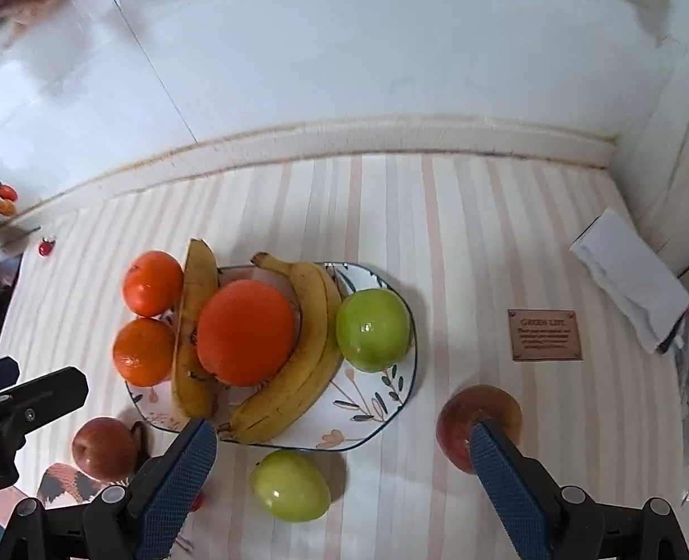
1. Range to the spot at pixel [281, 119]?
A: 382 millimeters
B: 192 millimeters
A
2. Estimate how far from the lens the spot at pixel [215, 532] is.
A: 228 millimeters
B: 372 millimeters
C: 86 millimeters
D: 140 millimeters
A
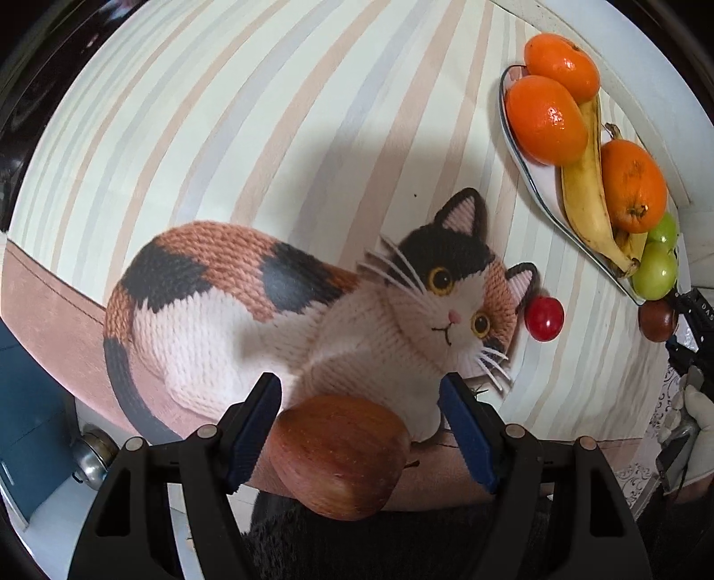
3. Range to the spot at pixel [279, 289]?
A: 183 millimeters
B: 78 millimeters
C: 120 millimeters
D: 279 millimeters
C
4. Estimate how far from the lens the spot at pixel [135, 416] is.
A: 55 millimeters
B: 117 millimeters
B
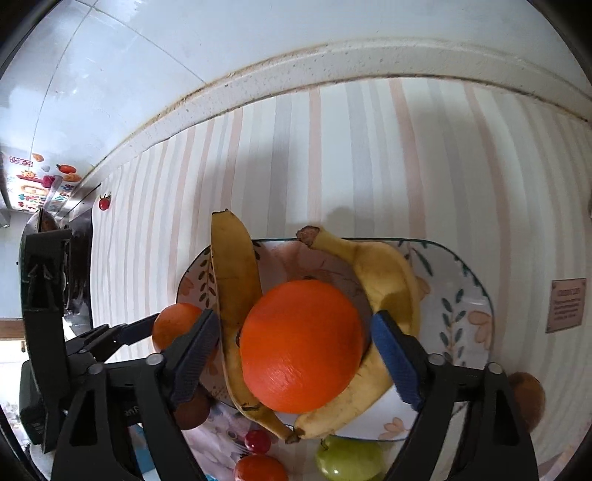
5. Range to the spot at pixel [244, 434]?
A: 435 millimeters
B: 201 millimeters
B
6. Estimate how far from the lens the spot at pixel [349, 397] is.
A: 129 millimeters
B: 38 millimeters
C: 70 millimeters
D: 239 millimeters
A
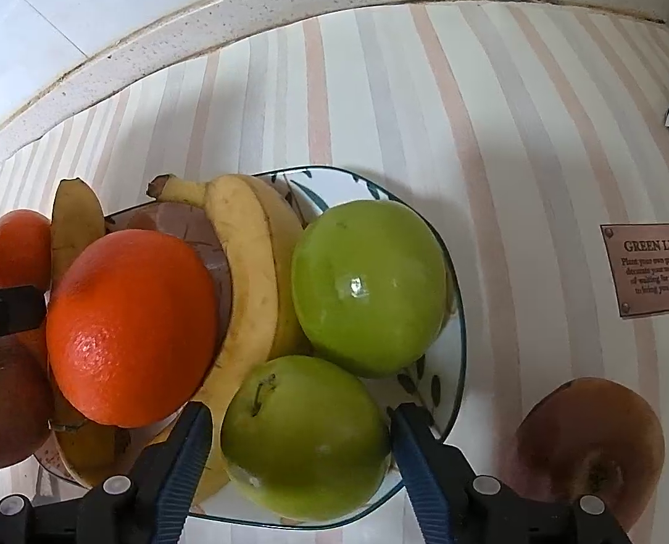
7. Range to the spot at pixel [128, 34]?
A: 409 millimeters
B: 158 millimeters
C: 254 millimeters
C
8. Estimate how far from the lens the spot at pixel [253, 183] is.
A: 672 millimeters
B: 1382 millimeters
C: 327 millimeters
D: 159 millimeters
D
